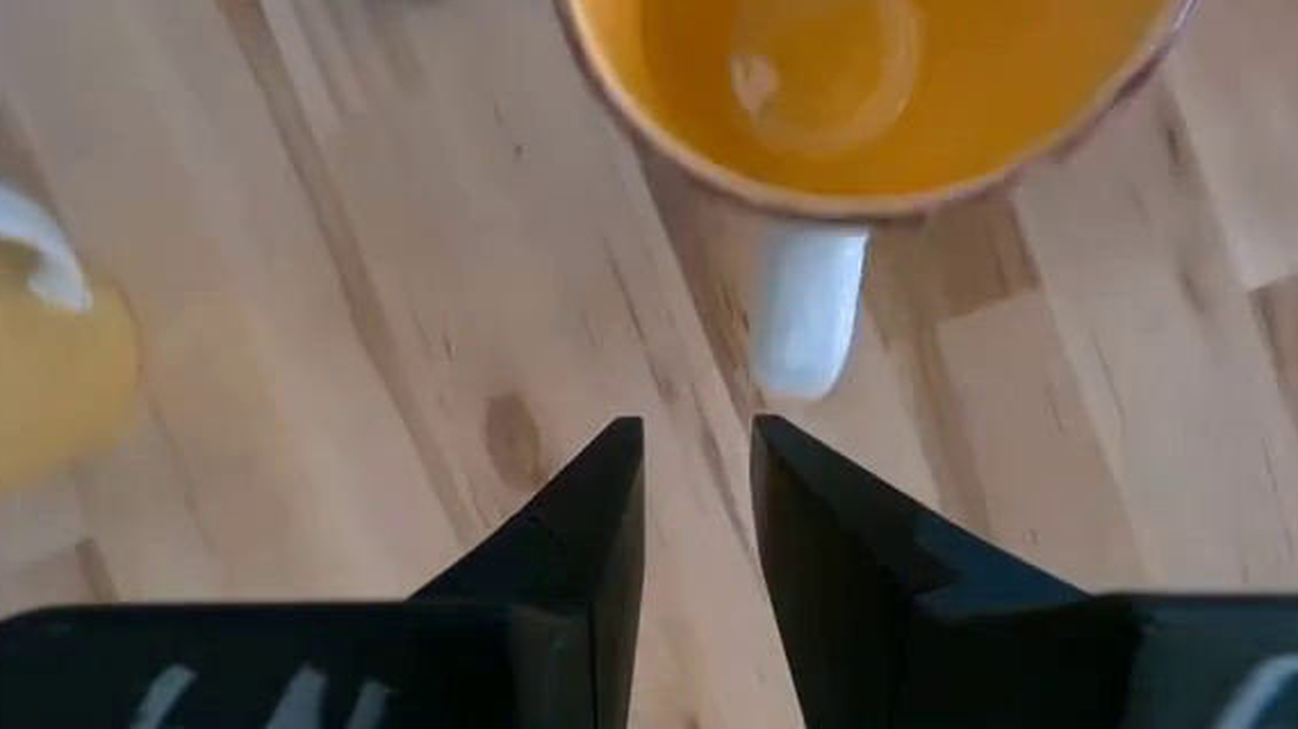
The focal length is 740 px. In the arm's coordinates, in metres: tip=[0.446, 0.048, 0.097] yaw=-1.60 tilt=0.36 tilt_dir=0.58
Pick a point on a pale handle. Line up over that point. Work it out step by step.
Pale handle: at (807, 308)
Where the gripper would land: (749, 362)
Error right in the image ≈ 0.014 m
Error up in the image ≈ 0.019 m
Image right, in the arm's axes = (cos(yaw), sin(yaw)) = (cos(-1.60), sin(-1.60)) = (-0.029, -1.000)
Image up, in the arm's axes = (-sin(yaw), cos(yaw)) = (1.000, -0.029)
Move = error right · image right + error up · image up = 0.014 · (-0.029, -1.000) + 0.019 · (1.000, -0.029) = (0.019, -0.015) m
Target = tip + move = (0.446, 0.048) + (0.019, -0.015) = (0.465, 0.033) m
Distance to move = √(0.019² + (-0.015)²) = 0.024 m
Lined up before the move (within 0.02 m)? 0.024 ≥ 0.02, so no
